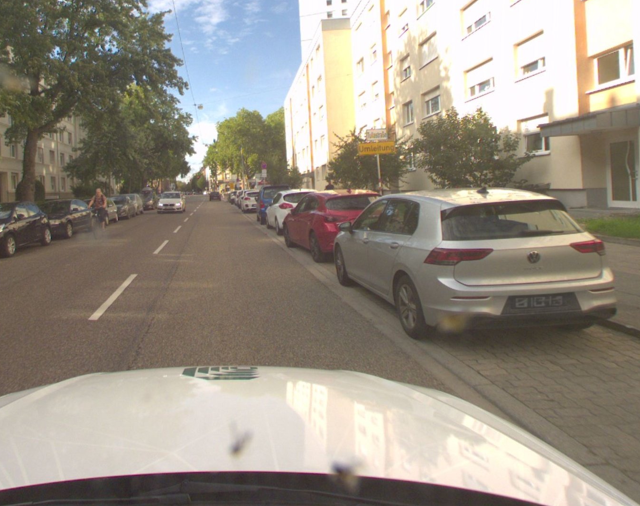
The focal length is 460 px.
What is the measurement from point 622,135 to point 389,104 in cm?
1927

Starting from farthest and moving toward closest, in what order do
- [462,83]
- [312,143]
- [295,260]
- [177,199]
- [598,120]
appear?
[312,143] → [177,199] → [462,83] → [598,120] → [295,260]

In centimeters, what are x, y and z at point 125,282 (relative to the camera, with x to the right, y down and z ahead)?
(-337, 54, 748)

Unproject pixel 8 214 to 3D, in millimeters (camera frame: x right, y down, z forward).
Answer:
(-9680, -1059, 12520)

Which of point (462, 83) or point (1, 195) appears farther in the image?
point (1, 195)

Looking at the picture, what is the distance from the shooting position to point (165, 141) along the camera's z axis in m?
61.8

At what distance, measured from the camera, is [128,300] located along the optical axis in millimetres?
6332

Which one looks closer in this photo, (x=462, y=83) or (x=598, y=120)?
(x=598, y=120)

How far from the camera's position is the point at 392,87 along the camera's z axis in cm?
3249

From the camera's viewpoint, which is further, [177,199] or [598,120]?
[177,199]

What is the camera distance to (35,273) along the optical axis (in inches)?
316

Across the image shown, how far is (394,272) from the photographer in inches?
216

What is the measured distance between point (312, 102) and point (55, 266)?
139ft

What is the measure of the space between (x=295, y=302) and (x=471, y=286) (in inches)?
108

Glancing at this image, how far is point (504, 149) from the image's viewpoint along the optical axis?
17.2 meters

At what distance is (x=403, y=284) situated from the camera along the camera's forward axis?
16.9 feet

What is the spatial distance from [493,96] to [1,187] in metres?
38.0

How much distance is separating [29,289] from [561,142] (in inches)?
633

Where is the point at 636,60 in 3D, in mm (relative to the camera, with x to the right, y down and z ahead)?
(7737, -4908, 13309)

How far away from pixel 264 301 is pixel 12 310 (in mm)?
3455

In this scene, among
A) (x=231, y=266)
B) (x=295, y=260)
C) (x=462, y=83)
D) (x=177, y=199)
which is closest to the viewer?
(x=231, y=266)

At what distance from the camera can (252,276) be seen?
8.30 meters

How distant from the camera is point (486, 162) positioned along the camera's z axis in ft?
57.6
